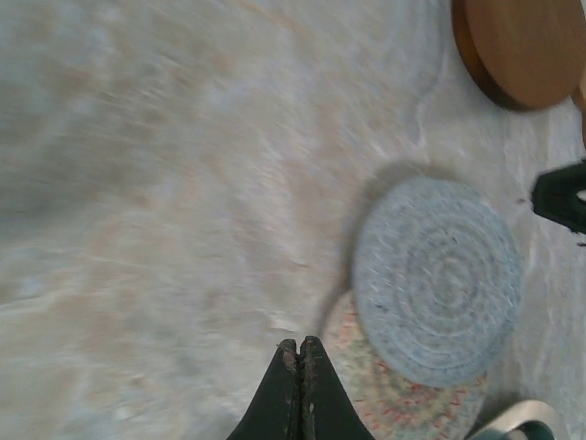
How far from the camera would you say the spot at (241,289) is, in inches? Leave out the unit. 6.8
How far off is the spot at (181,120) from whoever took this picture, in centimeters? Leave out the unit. 16.7
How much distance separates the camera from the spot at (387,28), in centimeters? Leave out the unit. 21.1
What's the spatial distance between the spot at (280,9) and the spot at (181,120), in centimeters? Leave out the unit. 7.4
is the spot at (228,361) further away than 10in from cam no
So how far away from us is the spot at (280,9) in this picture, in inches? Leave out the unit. 7.4
